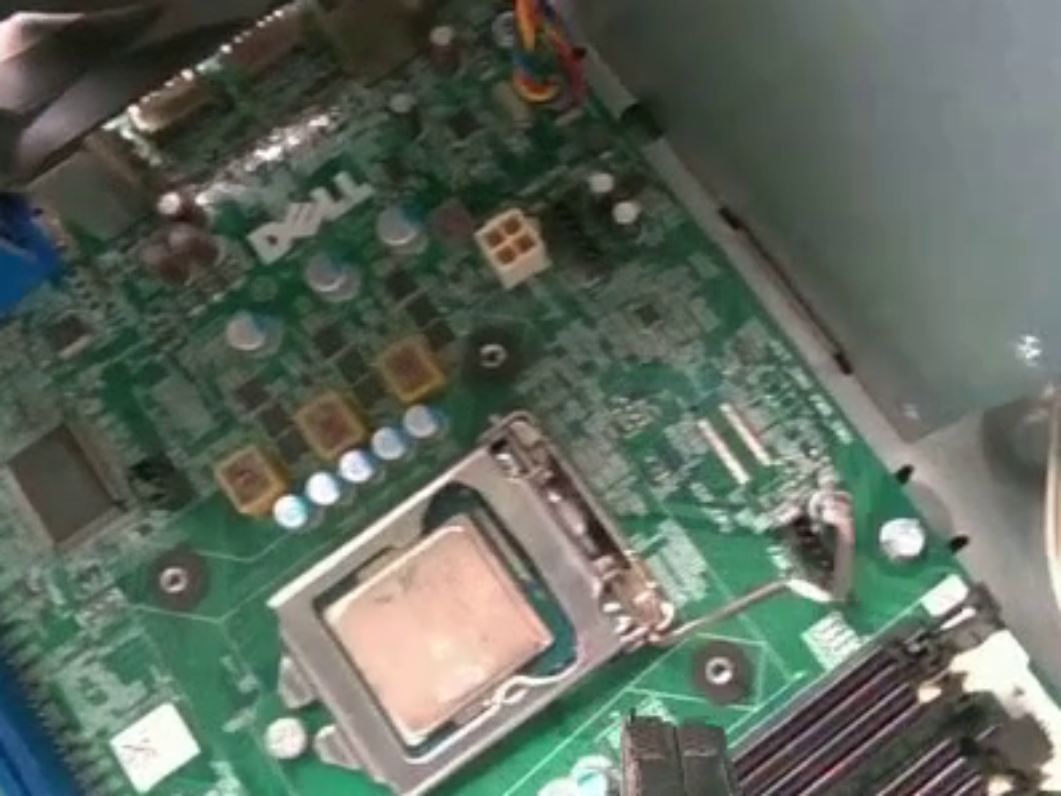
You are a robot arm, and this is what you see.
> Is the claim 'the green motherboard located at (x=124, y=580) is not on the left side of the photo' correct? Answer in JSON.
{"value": "no"}
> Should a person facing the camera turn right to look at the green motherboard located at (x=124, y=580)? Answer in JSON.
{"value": "yes"}
